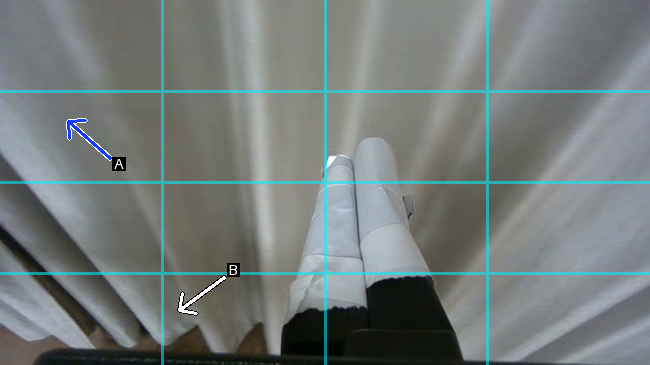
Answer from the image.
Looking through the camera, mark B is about 84 centimetres away.
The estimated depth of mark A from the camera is 43 centimetres.
